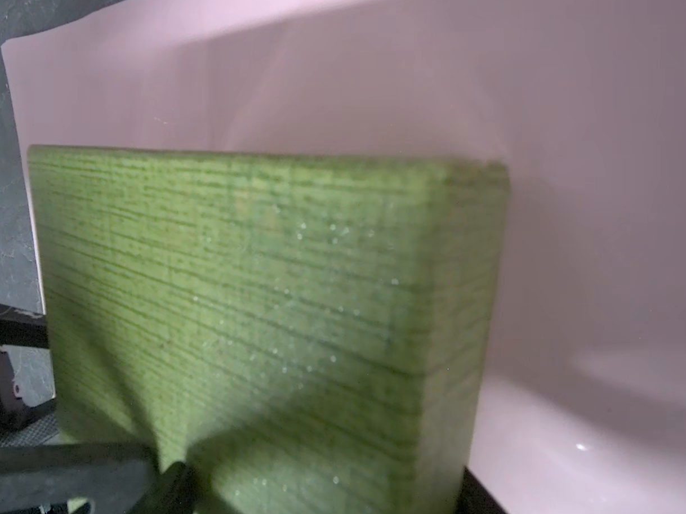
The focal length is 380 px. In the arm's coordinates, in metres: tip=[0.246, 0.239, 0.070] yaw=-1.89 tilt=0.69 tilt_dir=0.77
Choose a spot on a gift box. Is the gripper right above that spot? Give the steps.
Gift box: at (269, 305)
Spot straight below the gripper: (314, 479)
Gap right in the picture: about 0.005 m (measured in the arm's xy plane; from this camera angle, the point appears left of the landing spot)
Gap up in the picture: about 0.048 m
Picture right, in the arm's axes = (cos(yaw), sin(yaw)) = (cos(-1.89), sin(-1.89)) = (-0.314, -0.949)
Picture up, in the arm's axes = (-sin(yaw), cos(yaw)) = (0.949, -0.314)
Move = gap right * picture right + gap up * picture up = 0.005 * (-0.314, -0.949) + 0.048 * (0.949, -0.314) = (0.044, -0.020) m
Goal = tip + move = (0.246, 0.239) + (0.044, -0.020) = (0.290, 0.219) m
Distance to move = sqrt(0.044^2 + (-0.020)^2) = 0.048 m
Lined up (within 0.02 m)? 0.048 >= 0.02, so no
